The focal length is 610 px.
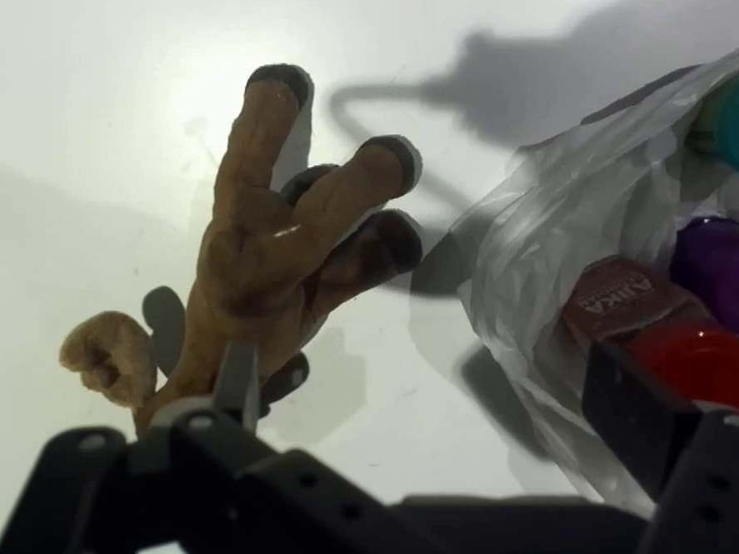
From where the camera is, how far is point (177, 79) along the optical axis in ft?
1.023

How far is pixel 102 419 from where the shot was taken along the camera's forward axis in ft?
1.192

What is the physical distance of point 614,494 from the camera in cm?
29.5

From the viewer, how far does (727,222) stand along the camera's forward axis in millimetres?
309

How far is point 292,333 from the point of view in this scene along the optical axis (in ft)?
0.950

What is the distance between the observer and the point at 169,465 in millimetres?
108

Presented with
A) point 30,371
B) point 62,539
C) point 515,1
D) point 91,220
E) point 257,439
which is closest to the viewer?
point 62,539

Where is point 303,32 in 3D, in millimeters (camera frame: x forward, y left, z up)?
(305, 33, 123)

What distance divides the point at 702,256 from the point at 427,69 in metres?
0.154

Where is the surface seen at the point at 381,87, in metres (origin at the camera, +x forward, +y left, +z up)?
(0.311, -0.006, 0.096)

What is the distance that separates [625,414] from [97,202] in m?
0.288

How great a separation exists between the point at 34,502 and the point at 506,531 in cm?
7.1

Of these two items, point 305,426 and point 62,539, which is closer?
point 62,539

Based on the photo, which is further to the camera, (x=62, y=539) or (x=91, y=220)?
(x=91, y=220)

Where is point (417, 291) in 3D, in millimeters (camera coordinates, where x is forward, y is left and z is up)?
(338, -26, -8)

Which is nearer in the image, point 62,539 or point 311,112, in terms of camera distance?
point 62,539

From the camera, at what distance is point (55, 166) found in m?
0.324

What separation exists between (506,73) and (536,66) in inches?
0.57

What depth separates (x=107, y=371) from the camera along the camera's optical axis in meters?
0.286

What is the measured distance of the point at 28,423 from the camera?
0.366m

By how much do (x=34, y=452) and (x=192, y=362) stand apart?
6.50 inches

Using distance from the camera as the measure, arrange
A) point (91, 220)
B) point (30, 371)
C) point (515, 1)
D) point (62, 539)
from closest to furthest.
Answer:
point (62, 539) → point (515, 1) → point (91, 220) → point (30, 371)

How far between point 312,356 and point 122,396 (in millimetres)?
106
